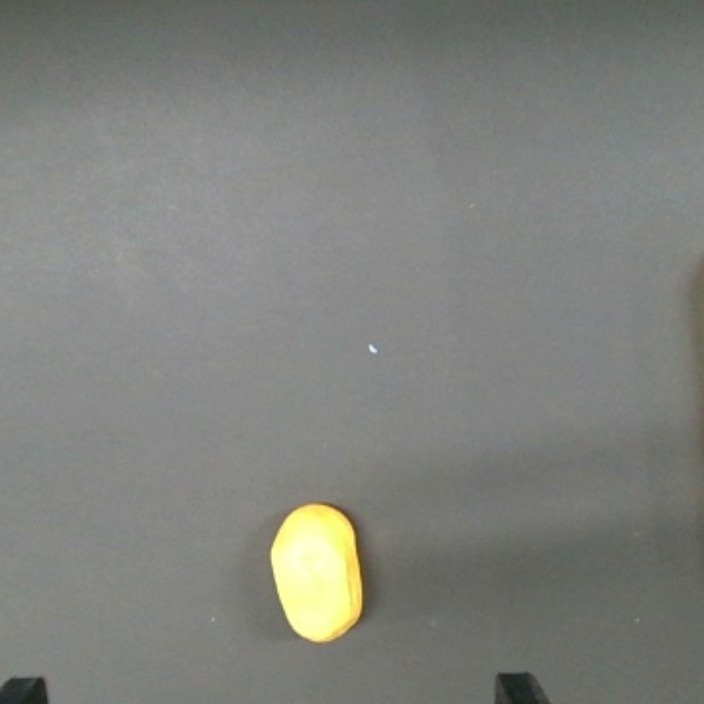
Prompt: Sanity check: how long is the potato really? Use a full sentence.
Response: Based on the photo, the length of the potato is estimated at 91 mm.

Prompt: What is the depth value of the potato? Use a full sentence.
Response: The picture puts the potato at a depth of 491 mm.

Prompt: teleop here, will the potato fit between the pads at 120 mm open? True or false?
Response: true

